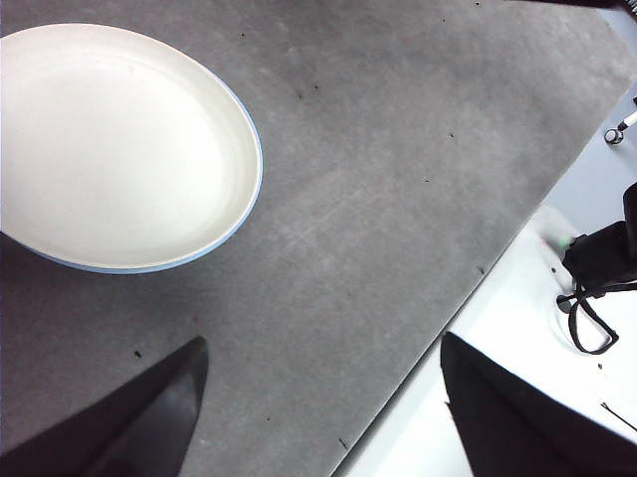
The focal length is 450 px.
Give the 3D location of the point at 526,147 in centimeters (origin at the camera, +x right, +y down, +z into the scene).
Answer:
(24.6, -11.3, 55.8)

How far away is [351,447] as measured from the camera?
1.093 feet

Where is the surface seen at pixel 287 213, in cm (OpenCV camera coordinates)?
(-3.3, -2.2, 38.9)

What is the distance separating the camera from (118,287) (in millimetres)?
313

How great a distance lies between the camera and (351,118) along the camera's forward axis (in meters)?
0.460

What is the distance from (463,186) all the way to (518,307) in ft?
0.451

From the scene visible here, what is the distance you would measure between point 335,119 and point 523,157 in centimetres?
24.9

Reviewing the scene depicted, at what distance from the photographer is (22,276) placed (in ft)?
0.957

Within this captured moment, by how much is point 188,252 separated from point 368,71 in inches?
12.14

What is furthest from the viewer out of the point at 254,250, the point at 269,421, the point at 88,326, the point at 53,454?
the point at 254,250

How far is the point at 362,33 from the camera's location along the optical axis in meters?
0.518

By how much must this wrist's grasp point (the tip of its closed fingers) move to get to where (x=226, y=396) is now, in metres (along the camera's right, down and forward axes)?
(-0.070, 0.079, 0.190)

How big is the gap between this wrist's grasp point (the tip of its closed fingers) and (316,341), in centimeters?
23.7

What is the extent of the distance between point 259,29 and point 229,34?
0.112ft

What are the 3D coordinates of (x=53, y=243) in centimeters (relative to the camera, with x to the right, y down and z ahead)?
(-17.2, 0.3, 28.6)

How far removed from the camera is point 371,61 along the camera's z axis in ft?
1.660

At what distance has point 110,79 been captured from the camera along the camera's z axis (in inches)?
13.10

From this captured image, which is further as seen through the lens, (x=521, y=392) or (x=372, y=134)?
(x=372, y=134)

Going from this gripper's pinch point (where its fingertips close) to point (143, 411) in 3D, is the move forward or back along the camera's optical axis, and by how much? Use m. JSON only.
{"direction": "back", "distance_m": 0.037}

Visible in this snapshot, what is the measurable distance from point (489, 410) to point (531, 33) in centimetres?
72.3

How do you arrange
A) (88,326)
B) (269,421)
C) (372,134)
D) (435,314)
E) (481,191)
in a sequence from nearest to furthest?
(88,326) → (269,421) → (435,314) → (372,134) → (481,191)

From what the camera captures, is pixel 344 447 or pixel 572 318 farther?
pixel 572 318

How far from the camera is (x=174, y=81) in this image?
0.351 metres

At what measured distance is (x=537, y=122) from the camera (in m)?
0.589

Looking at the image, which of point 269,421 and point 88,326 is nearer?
point 88,326

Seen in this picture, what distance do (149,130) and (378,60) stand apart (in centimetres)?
28.1

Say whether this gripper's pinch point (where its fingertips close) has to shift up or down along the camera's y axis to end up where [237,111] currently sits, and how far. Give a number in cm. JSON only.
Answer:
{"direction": "up", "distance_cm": 12.8}
